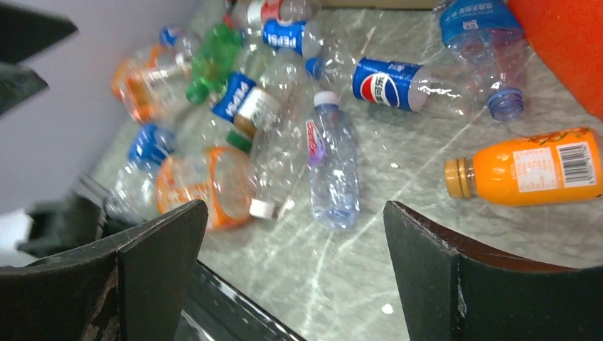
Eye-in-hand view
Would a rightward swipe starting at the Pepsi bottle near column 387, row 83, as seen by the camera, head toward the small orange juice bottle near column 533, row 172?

Yes

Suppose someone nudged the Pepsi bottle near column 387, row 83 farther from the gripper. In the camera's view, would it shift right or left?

Right

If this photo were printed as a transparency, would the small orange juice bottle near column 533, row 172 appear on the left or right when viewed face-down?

Left

